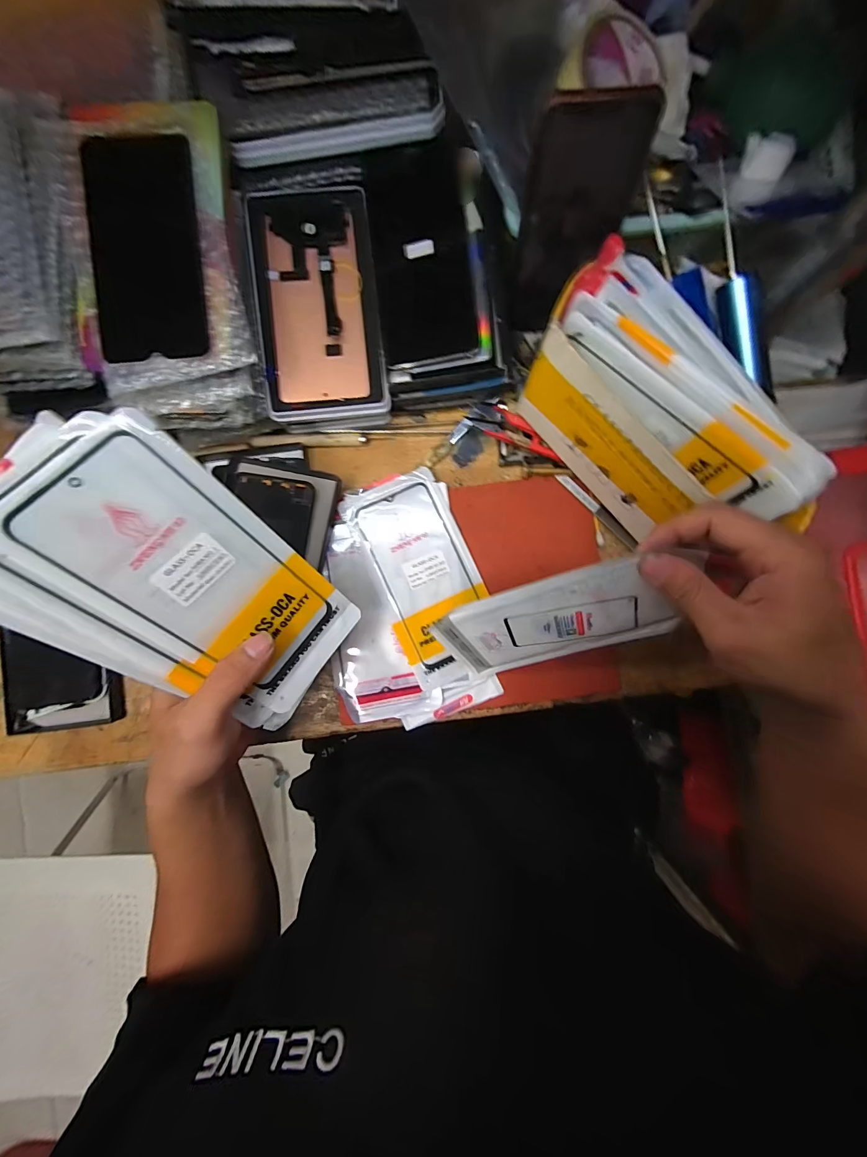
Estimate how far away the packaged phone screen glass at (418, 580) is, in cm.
36.0
